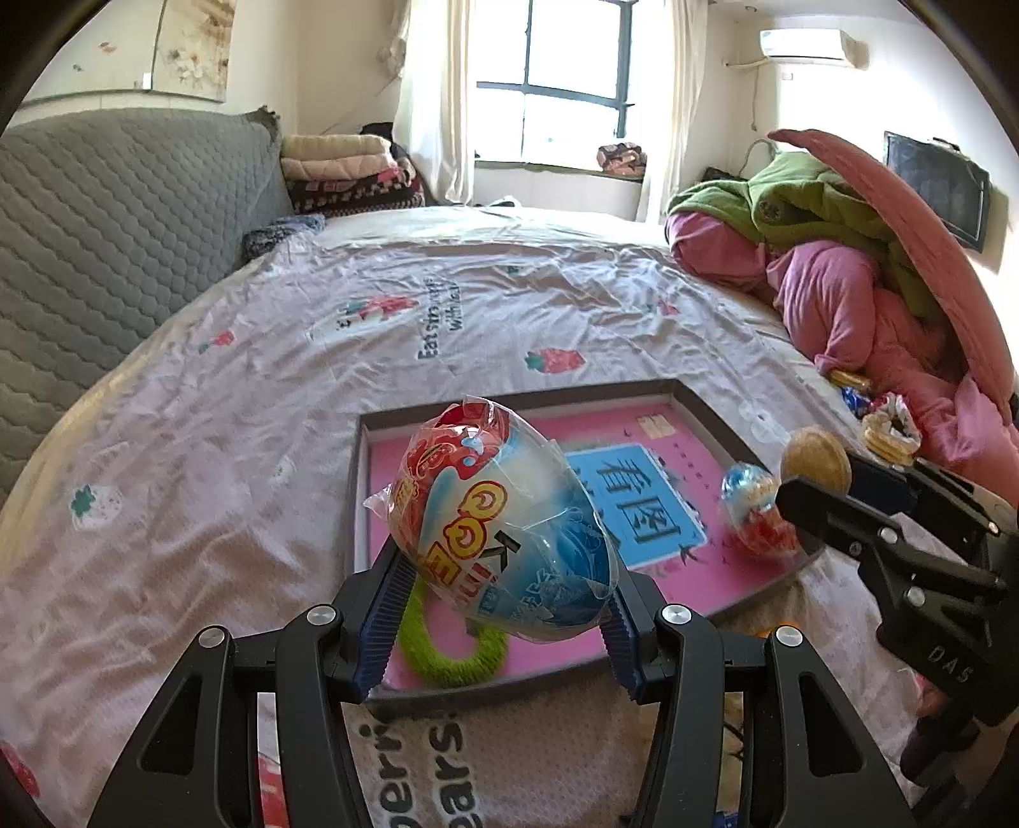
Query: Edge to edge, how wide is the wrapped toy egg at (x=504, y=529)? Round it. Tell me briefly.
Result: 4 centimetres, roughly.
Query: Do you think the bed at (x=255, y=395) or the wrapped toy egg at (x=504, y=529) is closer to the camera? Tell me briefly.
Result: The wrapped toy egg.
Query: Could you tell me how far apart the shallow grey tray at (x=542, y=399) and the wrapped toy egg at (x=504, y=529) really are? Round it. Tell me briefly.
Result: ~27 centimetres
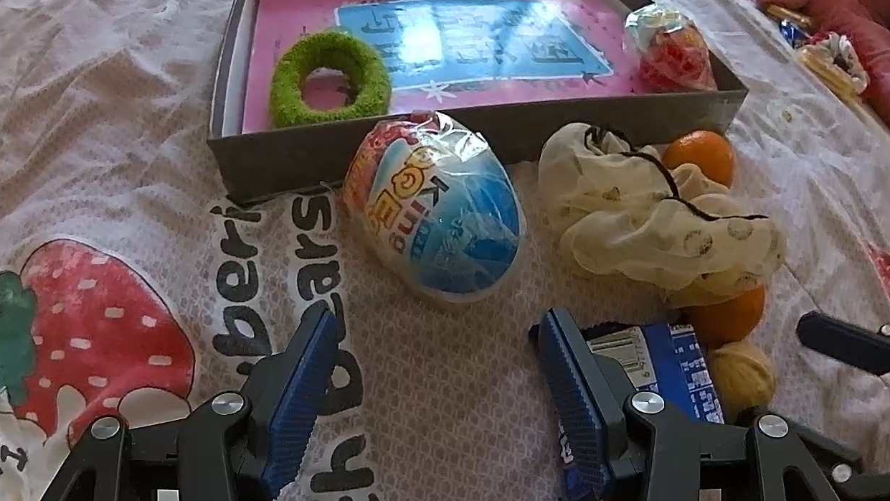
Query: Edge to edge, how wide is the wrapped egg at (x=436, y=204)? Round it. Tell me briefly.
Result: 6 centimetres, roughly.
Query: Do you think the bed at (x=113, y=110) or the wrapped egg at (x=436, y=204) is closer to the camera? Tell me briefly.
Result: The wrapped egg.
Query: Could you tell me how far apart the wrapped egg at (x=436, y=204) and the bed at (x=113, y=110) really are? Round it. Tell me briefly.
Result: ~22 centimetres
